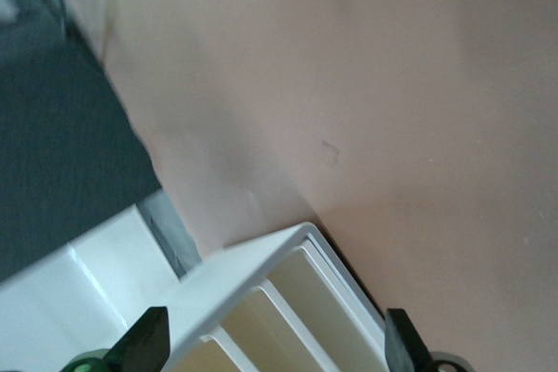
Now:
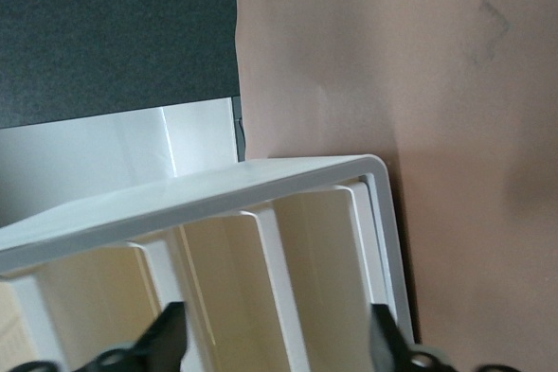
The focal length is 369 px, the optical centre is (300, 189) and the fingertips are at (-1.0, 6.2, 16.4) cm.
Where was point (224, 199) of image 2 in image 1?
[244, 284]
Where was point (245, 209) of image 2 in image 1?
[255, 285]
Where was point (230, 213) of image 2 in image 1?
[247, 293]
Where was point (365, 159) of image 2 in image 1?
[304, 226]
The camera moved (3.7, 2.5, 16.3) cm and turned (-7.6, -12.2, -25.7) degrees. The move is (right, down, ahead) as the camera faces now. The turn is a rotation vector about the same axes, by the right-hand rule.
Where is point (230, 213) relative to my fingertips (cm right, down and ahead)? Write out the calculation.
In image 1: (247, 293)
Lens distortion: small
With the camera's turn undone = (247, 293) rotated by (7.6, 12.2, 25.7) degrees = (296, 227)
Disparity in x = 296 − 230 = 66 px
Pixels from centre = 296 − 300 = -4 px
Depth = (focal length × move right − pixels from centre × move ahead) ÷ disparity = (369 × 3.7 − (-4) × 16.3) ÷ 66 = (1365.3 − (-65.2)) ÷ 66 = 1430.5 ÷ 66 = 21.7 cm
Right of the camera = (x − centre x) × depth ÷ focal length = (230 − 300) × 21.7 ÷ 369 = -4.1 cm
Down from the camera = (y − centre y) × depth ÷ focal length = (213 − 189) × 21.7 ÷ 369 = 1.4 cm
From the fingertips = (right, down, depth) − fingertips = (-4.1, 1.4, 21.7) − (-1.0, 6.2, 16.4) = (-3.1, -4.8, 5.3) cm
Between the fingers? no
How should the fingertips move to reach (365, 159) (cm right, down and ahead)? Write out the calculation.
In image 1: (304, 226)
Lens distortion: small
With the camera's turn undone = (304, 226) rotated by (7.6, 12.2, 25.7) degrees = (375, 194)
Disparity in y = 194 − 159 = 35 px
Pixels from centre = 194 − 189 = 5 px
Depth = (focal length × move down − pixels from centre × move ahead) ÷ disparity = (369 × 2.5 − 5 × 16.3) ÷ 35 = (922.5 − 81.5) ÷ 35 = 841 ÷ 35 = 24.0 cm
Right of the camera = (x − centre x) × depth ÷ focal length = (365 − 300) × 24.0 ÷ 369 = 4.2 cm
Down from the camera = (y − centre y) × depth ÷ focal length = (159 − 189) × 24.0 ÷ 369 = -2.0 cm
From the fingertips = (right, down, depth) − fingertips = (4.2, -2.0, 24.0) − (-1.0, 6.2, 16.4) = (5.2, -8.2, 7.6) cm
Between the fingers? no
